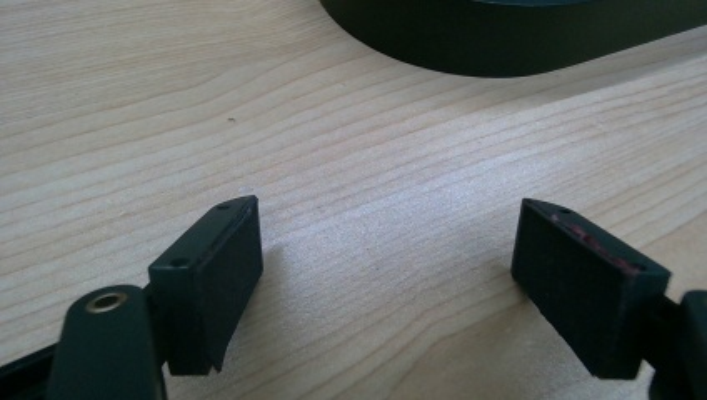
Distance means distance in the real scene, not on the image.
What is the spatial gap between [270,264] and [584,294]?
79mm

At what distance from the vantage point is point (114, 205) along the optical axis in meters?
0.116

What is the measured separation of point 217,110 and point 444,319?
0.107 meters

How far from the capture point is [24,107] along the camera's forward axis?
0.440 feet

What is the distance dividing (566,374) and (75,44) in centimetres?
21.4

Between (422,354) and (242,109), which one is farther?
(242,109)

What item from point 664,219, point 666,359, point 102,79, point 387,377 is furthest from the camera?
point 102,79

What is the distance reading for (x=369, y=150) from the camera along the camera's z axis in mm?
127

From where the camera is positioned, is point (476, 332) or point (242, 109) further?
point (242, 109)

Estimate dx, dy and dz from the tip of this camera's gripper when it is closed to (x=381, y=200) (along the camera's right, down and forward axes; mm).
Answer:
(-1, -7, 5)

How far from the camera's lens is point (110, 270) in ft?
0.346

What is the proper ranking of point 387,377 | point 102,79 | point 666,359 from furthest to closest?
point 102,79 → point 387,377 → point 666,359

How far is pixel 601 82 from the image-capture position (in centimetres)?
14.5

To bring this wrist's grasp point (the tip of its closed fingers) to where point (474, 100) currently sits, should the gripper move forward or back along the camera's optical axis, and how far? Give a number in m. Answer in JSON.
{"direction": "forward", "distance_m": 0.026}

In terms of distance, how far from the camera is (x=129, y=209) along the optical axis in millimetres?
115

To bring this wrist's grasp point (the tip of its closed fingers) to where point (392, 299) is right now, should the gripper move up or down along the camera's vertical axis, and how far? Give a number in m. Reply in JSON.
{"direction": "down", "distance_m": 0.021}

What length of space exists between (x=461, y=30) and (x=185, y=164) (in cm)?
10.7

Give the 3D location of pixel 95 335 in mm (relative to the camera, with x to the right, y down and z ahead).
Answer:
(-36, 19, 50)

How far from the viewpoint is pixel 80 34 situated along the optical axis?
15.4 cm

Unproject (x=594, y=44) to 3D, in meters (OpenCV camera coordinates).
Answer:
(0.095, -0.062, 0.141)

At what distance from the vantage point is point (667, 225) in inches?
4.54

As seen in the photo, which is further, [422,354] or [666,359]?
[422,354]

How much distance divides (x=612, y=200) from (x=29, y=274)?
183mm

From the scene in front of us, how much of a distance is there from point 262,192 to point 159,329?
0.063 metres

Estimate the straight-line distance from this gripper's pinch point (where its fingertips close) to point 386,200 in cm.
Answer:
0.9

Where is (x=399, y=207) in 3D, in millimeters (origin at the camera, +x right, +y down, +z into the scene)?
(15, 2, 117)

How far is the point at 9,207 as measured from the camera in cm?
11.5
